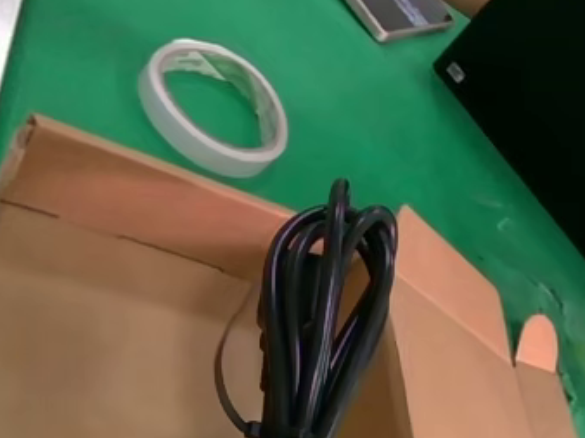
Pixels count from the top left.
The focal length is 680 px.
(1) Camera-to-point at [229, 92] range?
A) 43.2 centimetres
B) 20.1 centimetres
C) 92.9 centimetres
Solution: A) 43.2 centimetres
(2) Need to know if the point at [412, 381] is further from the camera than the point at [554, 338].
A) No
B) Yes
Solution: A) No
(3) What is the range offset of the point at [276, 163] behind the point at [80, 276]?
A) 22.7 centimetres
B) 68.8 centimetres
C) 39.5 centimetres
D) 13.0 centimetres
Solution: D) 13.0 centimetres
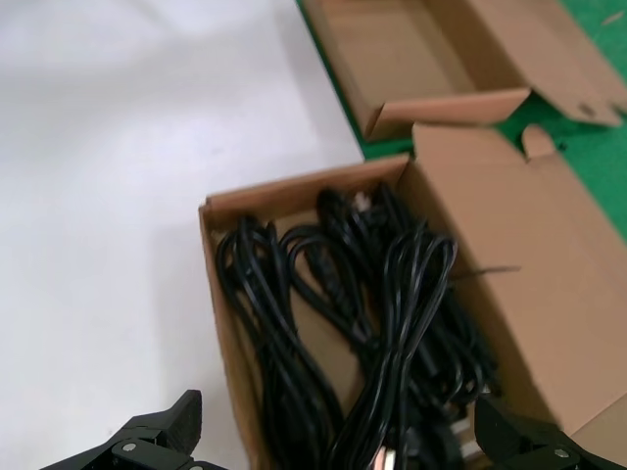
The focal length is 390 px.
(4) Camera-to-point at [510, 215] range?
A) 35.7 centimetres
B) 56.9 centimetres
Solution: A) 35.7 centimetres
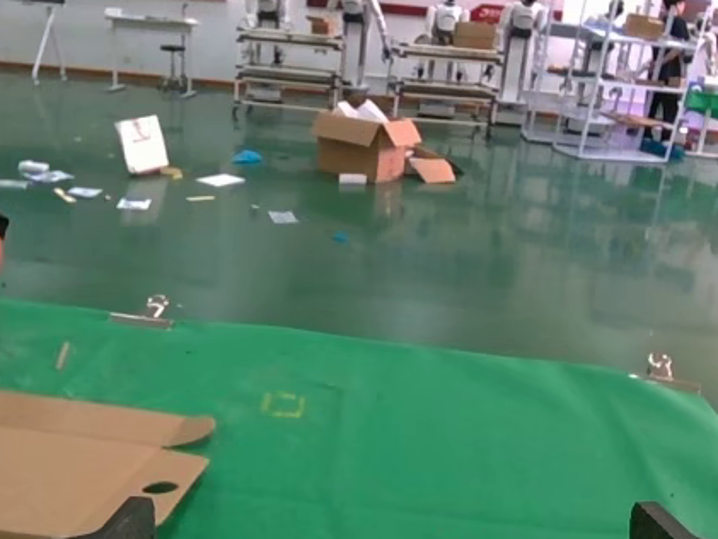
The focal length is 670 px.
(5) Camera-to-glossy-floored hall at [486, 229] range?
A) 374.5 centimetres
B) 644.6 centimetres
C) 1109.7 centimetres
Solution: A) 374.5 centimetres
